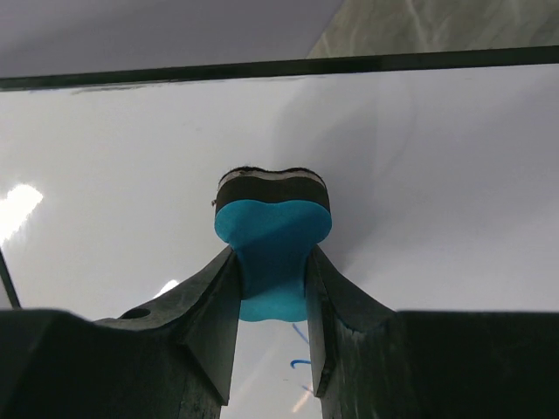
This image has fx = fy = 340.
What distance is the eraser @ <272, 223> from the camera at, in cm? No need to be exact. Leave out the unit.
11
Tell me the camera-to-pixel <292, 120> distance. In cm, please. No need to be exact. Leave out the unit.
13
